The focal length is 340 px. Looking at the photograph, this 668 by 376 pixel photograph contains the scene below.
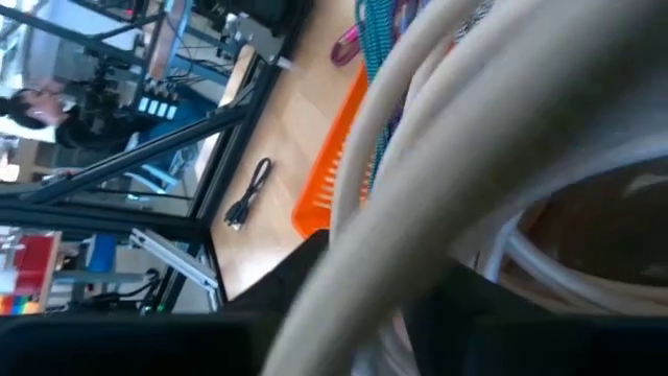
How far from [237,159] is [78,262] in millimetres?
4517

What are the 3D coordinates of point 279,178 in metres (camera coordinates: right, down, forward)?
(-0.063, -0.010, 0.406)

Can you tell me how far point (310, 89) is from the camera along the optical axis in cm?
38.9

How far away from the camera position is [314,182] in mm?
245

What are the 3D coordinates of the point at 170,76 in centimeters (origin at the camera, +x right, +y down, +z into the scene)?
(-76.2, -51.5, 159.1)

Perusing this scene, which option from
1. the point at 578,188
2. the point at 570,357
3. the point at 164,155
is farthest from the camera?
the point at 164,155

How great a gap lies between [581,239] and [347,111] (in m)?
0.149

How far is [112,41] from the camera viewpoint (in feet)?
5.270

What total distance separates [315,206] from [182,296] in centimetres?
47.0

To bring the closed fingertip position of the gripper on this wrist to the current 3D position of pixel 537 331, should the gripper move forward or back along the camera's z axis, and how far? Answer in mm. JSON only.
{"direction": "back", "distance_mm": 64}

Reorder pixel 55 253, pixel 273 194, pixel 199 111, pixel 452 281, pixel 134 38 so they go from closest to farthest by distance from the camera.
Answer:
pixel 452 281 → pixel 273 194 → pixel 134 38 → pixel 199 111 → pixel 55 253

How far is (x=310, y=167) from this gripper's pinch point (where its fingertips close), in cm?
25.5

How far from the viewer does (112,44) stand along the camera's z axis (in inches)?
63.42

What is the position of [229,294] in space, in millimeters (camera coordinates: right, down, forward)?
(-140, 146, 458)

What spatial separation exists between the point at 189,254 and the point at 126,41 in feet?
5.103

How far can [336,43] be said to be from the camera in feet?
1.165

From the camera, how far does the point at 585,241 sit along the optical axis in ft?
0.526

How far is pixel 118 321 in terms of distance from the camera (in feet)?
0.111

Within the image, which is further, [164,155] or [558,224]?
[164,155]

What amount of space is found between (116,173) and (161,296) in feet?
0.992

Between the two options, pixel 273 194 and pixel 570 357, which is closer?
pixel 570 357

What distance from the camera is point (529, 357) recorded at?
0.150 feet

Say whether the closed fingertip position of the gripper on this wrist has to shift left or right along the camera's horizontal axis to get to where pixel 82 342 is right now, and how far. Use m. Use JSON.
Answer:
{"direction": "left", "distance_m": 0.035}

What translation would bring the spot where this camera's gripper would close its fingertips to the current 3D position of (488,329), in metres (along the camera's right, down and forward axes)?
(0.015, 0.005, -0.054)

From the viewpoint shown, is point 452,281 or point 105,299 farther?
point 105,299

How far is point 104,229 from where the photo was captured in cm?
48.2

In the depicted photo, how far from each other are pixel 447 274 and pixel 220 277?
47.2 cm
